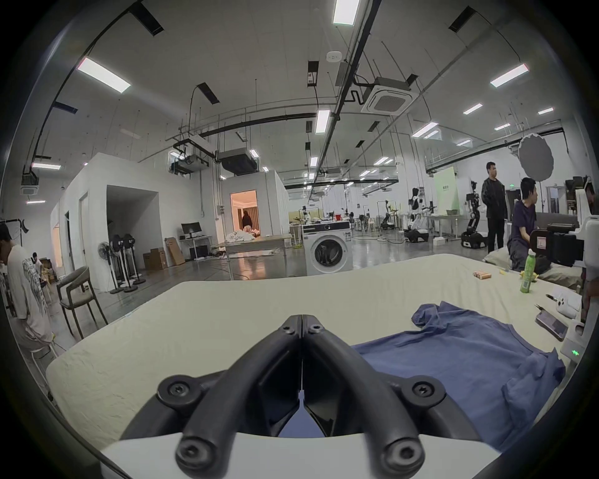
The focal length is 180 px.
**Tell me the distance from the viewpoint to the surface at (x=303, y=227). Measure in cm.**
213.4cm

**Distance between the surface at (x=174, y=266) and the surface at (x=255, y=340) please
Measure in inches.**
217.2in

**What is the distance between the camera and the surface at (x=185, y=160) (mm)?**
4761mm

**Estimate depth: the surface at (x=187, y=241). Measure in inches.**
213.5in

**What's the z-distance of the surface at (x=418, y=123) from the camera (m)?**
5.562m

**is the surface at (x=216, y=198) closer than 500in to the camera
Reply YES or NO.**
YES

